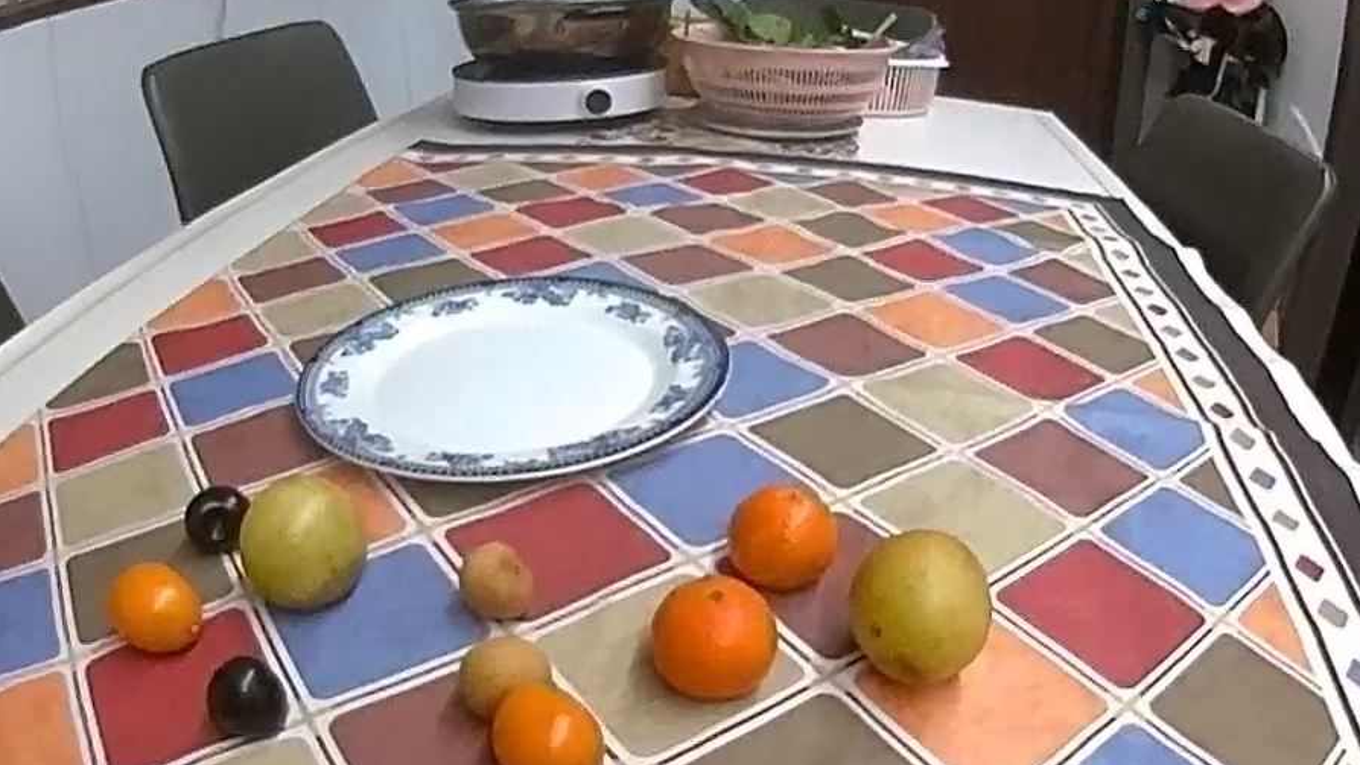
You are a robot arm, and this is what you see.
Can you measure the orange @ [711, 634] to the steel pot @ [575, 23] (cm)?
Straight line: 81.0 centimeters.

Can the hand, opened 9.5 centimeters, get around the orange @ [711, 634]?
Yes.

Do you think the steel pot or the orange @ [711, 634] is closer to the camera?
The orange, I think.

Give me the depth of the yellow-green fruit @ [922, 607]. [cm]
The yellow-green fruit @ [922, 607] sits about 28.0 centimeters away.

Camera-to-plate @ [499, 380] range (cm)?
48.1 centimeters.

